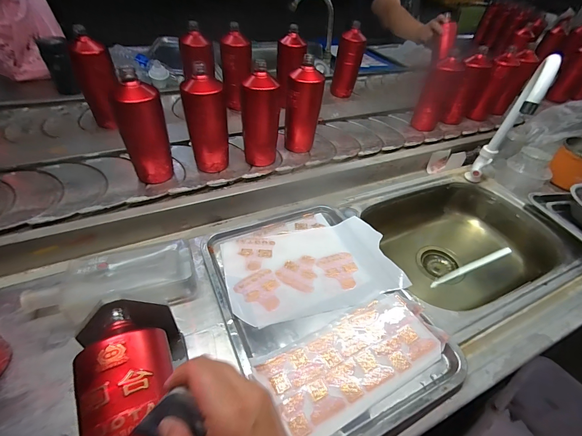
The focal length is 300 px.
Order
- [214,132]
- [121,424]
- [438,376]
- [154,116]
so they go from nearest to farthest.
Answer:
1. [121,424]
2. [438,376]
3. [154,116]
4. [214,132]

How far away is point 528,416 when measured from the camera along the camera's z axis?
0.922 meters

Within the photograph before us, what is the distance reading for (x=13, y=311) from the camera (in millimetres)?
425

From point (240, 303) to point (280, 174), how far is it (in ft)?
1.094

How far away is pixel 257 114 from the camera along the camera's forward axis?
24.94 inches

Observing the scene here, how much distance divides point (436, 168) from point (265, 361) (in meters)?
0.724

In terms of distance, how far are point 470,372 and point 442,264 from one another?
32.9 cm

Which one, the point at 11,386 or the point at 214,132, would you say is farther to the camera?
the point at 214,132

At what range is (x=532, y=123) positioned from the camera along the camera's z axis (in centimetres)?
81.8

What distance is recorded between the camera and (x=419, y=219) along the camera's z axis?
2.759ft

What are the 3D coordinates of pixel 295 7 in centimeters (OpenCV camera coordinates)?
(1.8, -79.1, 112.0)

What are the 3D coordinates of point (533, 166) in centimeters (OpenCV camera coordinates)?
(58.4, -12.3, 72.1)

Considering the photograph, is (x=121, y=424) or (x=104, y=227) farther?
(x=104, y=227)

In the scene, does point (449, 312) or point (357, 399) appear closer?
point (357, 399)

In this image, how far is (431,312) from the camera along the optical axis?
479 millimetres

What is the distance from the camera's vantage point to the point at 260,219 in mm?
600

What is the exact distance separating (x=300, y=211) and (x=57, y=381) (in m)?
0.452

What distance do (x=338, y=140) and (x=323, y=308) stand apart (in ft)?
1.670

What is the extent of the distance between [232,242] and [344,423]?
12.85 inches

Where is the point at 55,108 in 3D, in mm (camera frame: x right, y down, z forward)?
(-656, -307, 833)

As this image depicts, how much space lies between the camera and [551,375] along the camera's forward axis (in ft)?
2.909

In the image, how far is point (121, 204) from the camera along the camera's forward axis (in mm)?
567

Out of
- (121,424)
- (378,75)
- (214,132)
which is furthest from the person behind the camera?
(378,75)
